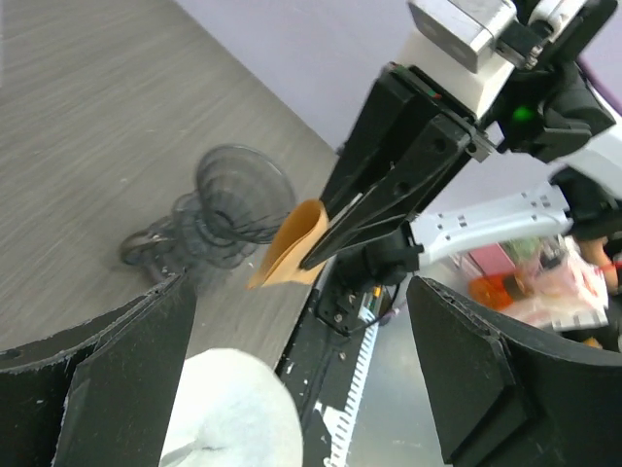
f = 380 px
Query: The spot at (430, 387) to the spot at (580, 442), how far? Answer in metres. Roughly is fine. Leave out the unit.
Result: 0.06
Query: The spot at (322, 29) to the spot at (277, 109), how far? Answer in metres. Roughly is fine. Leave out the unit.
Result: 0.16
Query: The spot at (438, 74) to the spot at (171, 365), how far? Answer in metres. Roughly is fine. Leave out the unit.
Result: 0.20
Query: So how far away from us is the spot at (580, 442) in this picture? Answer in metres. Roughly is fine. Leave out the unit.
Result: 0.06
